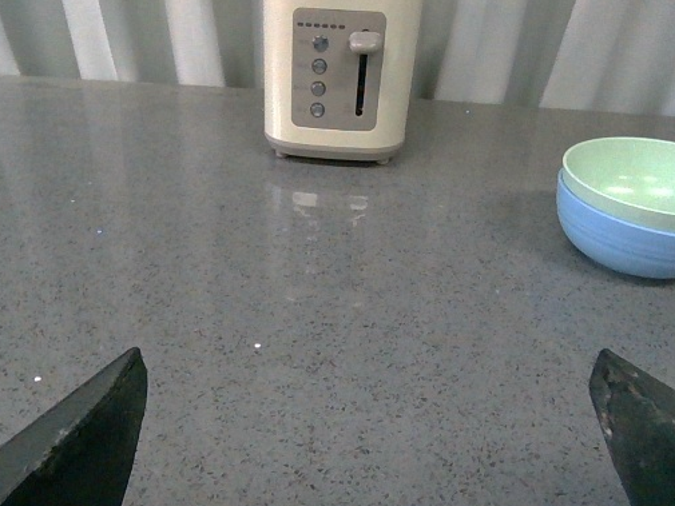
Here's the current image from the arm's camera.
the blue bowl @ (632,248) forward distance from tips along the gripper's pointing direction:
0.248 m
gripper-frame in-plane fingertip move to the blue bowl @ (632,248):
Right: 0.216 m; down: 0.113 m
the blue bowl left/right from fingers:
Right: 0.216 m
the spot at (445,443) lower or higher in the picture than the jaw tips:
Lower
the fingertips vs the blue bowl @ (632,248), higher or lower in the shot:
Lower
